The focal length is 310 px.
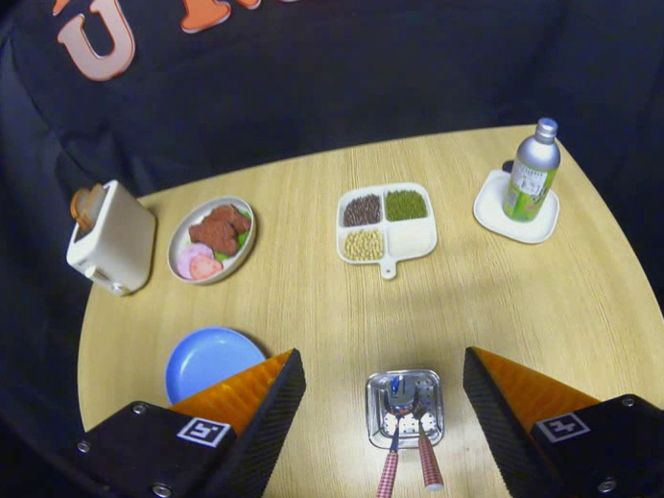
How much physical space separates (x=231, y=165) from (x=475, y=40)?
0.71 metres

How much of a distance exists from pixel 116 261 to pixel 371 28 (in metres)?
0.71

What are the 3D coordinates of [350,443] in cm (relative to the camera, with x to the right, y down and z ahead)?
(1.1, 28.4, 32.7)

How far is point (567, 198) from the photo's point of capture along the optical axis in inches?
16.86

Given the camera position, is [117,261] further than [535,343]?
Yes

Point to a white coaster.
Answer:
[495, 223]

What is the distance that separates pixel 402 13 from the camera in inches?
16.61

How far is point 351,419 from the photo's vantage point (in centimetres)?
34.7

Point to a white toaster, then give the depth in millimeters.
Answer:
(112,246), 505 millimeters

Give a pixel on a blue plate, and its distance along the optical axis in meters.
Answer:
(204, 355), 0.453 meters

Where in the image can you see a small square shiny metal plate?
(377, 388)

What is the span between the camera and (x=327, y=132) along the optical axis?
0.71 metres

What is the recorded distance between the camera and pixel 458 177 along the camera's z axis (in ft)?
1.74

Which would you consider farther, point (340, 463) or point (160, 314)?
point (160, 314)

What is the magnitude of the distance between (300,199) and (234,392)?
53.7 centimetres

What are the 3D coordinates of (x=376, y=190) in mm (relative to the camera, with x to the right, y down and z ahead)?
(78, -119, 545)

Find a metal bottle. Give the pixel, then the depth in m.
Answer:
[533, 170], 0.326 m

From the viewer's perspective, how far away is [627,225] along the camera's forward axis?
2.030ft

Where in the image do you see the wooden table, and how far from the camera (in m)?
(557,323), 0.330 m

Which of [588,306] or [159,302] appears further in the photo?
[159,302]

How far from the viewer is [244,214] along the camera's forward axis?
59.8 cm

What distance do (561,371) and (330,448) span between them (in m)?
0.32

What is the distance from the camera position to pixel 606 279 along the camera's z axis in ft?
1.08
